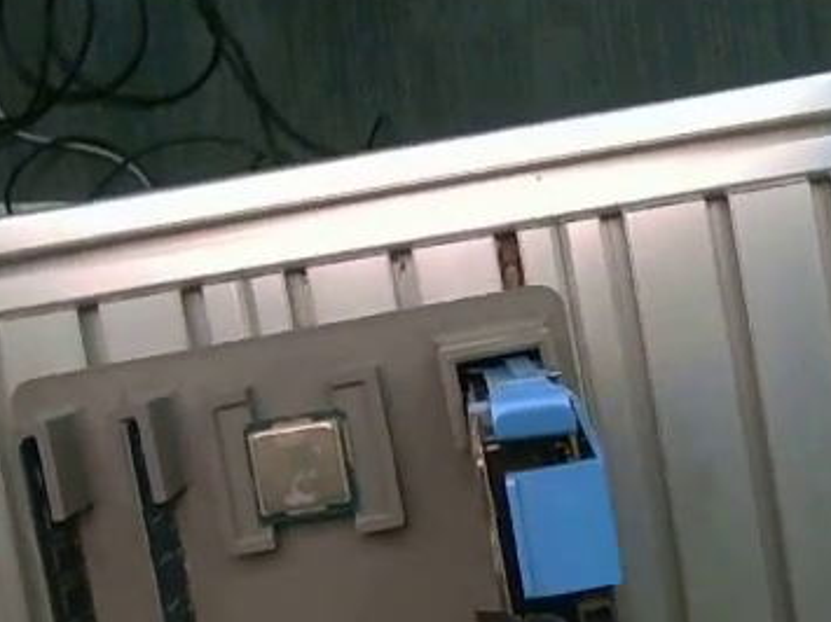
The square silver processor chip is roughly thirty-three millimetres across.
Comparing the square silver processor chip with the blue latch at pixel 558,501, the nearer to the camera is the blue latch.
